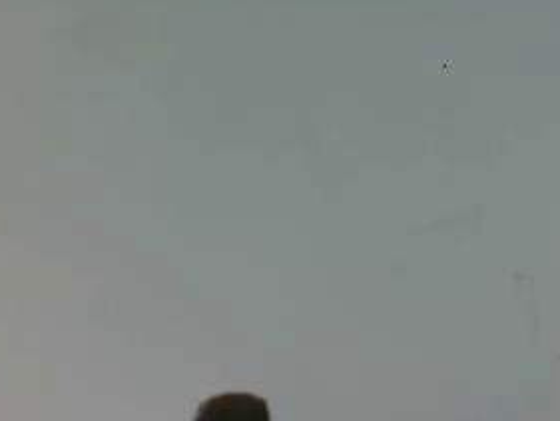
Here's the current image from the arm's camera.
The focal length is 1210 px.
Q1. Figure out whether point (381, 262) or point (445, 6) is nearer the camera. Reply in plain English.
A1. Looks like point (381, 262).

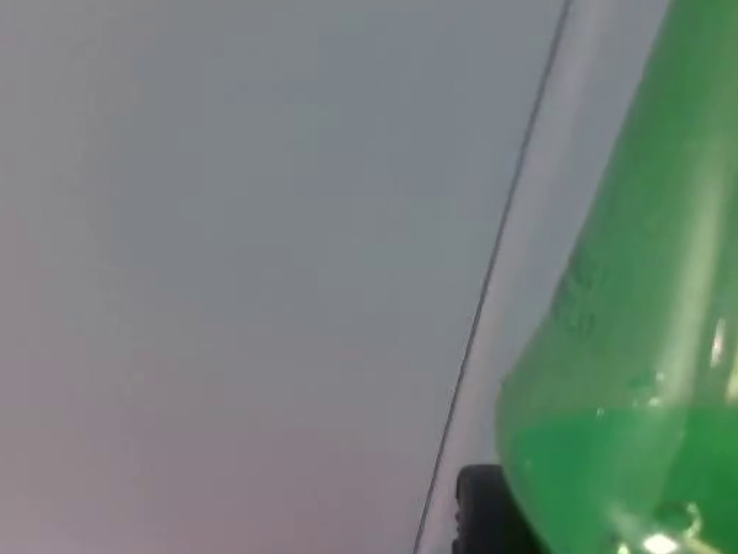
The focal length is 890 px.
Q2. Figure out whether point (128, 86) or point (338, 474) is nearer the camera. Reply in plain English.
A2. Looks like point (128, 86).

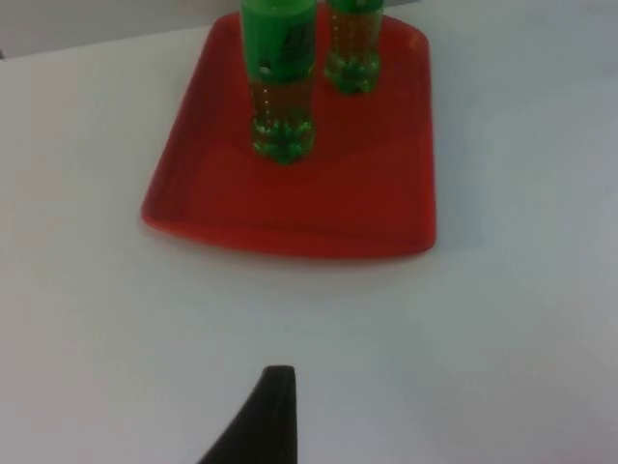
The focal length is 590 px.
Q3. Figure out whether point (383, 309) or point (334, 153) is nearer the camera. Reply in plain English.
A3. Looks like point (383, 309).

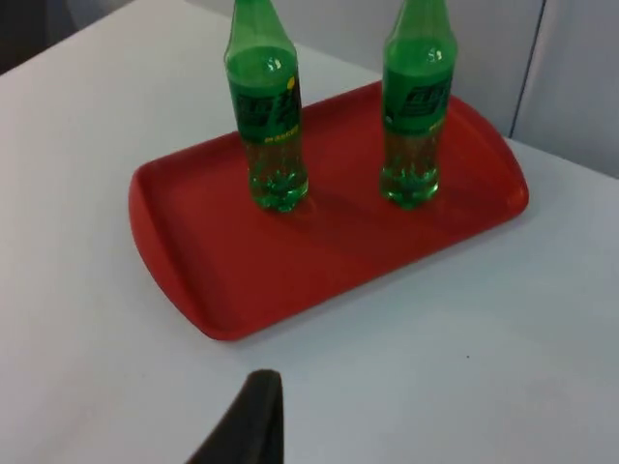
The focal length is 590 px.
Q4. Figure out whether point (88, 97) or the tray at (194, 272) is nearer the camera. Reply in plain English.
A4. Looks like the tray at (194, 272).

